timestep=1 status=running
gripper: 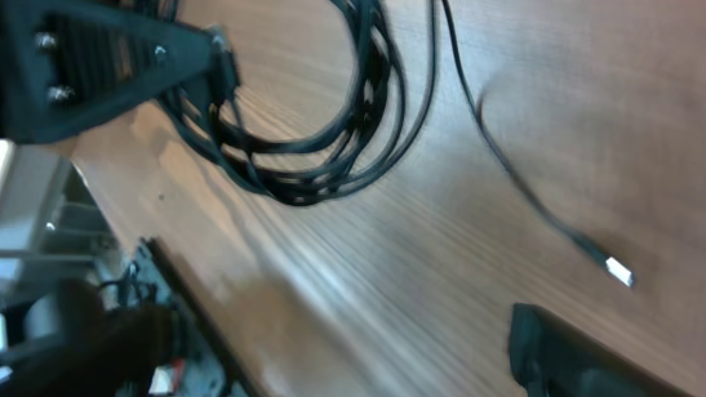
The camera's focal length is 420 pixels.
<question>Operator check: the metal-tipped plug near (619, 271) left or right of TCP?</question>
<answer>Right.</answer>
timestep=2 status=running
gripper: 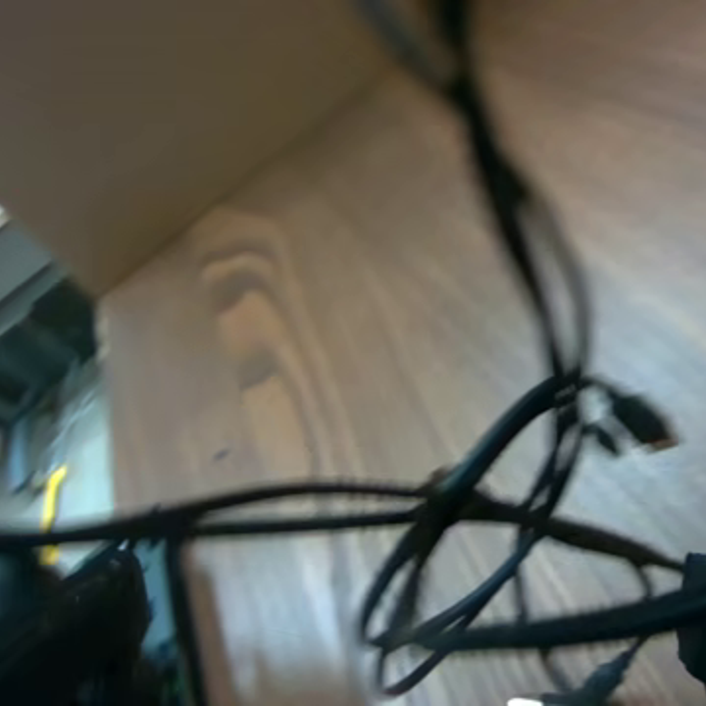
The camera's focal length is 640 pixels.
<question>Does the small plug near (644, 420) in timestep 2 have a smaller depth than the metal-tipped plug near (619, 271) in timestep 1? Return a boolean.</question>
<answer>False</answer>
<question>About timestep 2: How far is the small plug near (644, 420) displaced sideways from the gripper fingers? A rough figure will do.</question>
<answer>Right: 121 millimeters.</answer>
